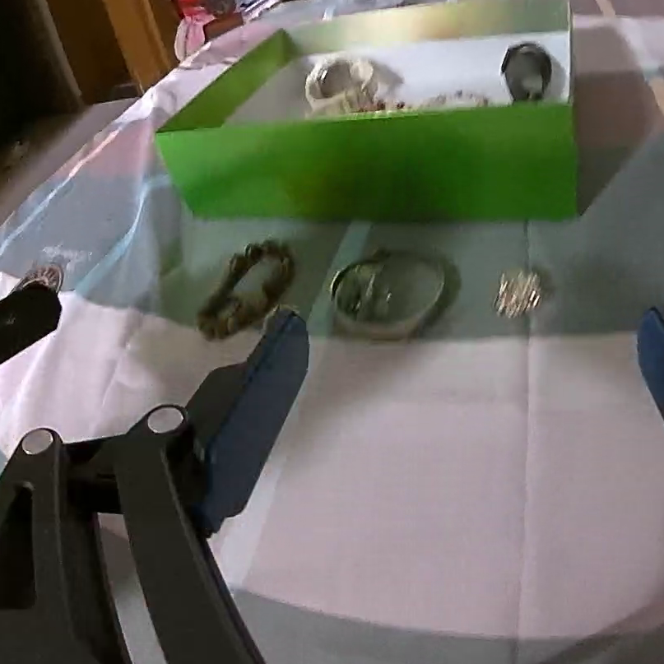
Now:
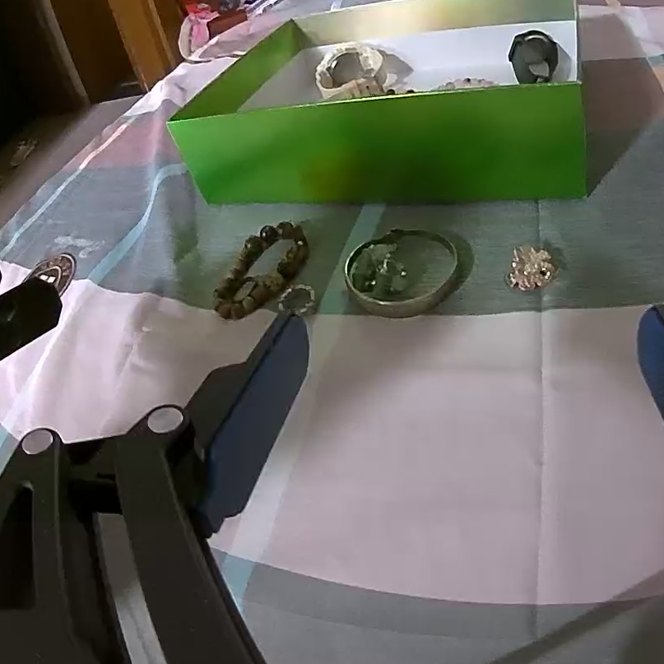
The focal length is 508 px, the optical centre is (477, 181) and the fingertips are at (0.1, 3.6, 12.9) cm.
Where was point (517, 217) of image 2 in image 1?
[506, 239]
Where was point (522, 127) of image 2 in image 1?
[512, 145]
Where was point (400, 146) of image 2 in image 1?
[388, 163]
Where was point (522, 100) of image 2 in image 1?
[513, 117]
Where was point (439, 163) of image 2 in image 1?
[428, 180]
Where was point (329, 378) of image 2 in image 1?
[312, 401]
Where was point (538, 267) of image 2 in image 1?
[526, 292]
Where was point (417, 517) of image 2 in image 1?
[398, 548]
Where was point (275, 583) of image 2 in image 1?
[255, 610]
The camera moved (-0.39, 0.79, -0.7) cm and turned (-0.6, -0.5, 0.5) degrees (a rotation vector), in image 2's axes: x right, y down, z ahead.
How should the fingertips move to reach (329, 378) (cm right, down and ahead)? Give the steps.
Same point in image 1: (312, 401)
Lens distortion: too large to triangulate
Estimated depth ≈ 21.2 cm
Right of the camera ≈ -6.7 cm
Down from the camera ≈ 8.9 cm
Offset = (right, down, depth) - fingertips = (-6.7, 8.9, 21.2) - (0.1, 3.6, 12.9) = (-6.8, 5.3, 8.3) cm
Would closing now pinch that exact spot? no
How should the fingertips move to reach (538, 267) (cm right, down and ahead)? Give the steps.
Same point in image 1: (526, 292)
Lens distortion: too large to triangulate
Estimated depth ≈ 25.0 cm
Right of the camera = (x - centre x) · depth / focal length = (538 - 477) · 25.0 / 508 = 3.0 cm
Down from the camera = (y - centre y) · depth / focal length = (267 - 181) · 25.0 / 508 = 4.2 cm
Offset = (right, down, depth) - fingertips = (3.0, 4.2, 25.0) - (0.1, 3.6, 12.9) = (2.9, 0.6, 12.1) cm
Would closing now pinch that exact spot? no
